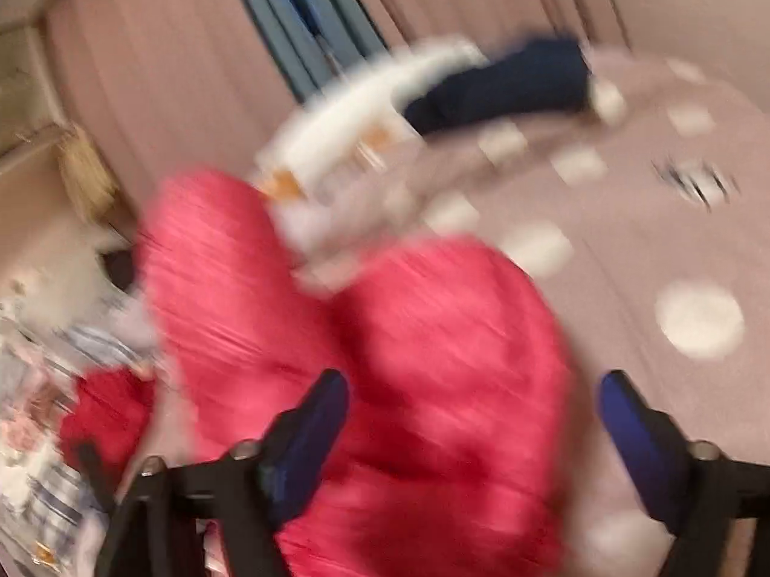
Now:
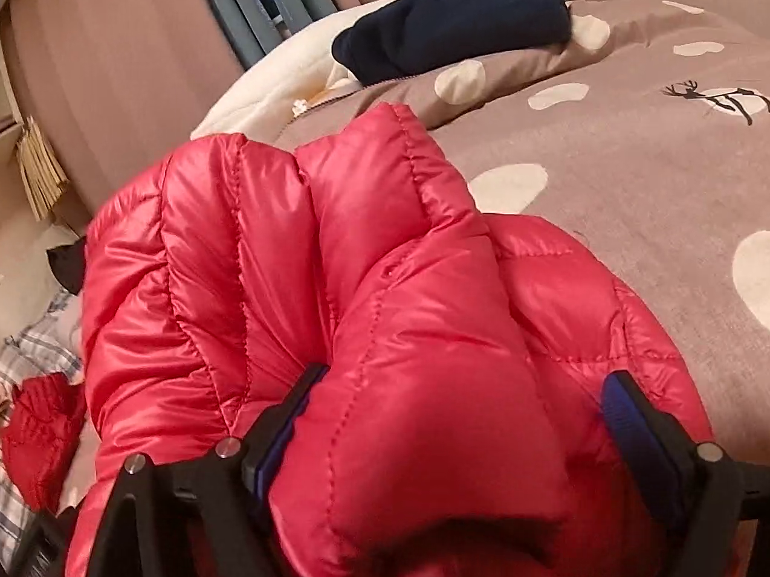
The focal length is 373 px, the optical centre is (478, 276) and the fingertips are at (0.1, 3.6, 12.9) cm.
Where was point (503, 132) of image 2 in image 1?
[533, 194]
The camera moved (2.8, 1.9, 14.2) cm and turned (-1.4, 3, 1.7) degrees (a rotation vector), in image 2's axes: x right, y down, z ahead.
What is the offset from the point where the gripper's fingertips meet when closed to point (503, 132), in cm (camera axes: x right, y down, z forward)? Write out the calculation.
Same point in image 1: (533, 194)
Lens distortion: too large to triangulate
Estimated depth ≈ 32.0 cm
Right of the camera ≈ 2.3 cm
Down from the camera ≈ -13.1 cm
Offset = (right, down, depth) - fingertips = (2.3, -13.1, 32.0) - (0.1, 3.6, 12.9) = (2.2, -16.7, 19.1) cm
Would closing now pinch that exact spot? no
